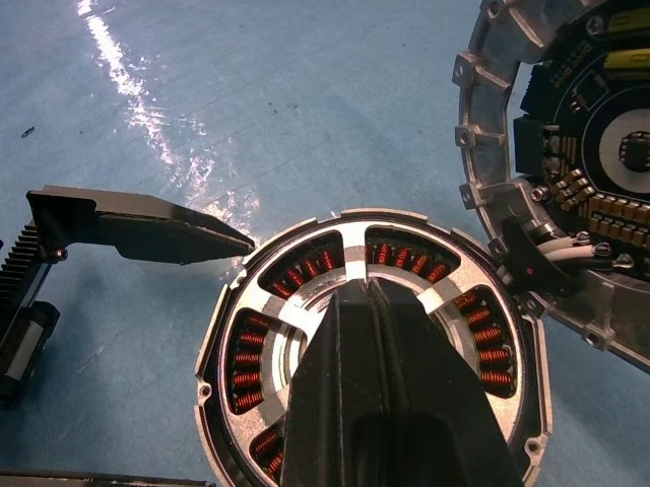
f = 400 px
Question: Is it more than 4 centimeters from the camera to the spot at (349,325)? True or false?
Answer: True.

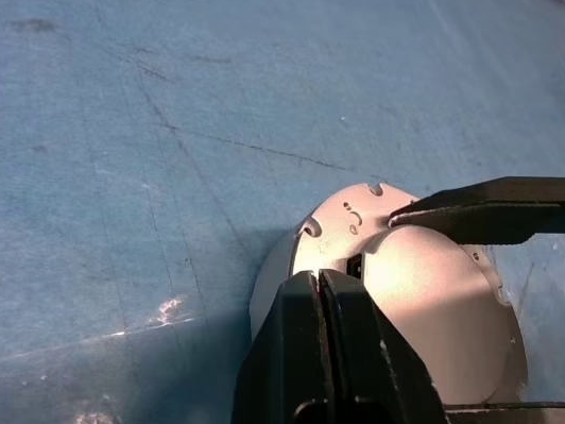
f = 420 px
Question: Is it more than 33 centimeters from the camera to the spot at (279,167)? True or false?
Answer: False.

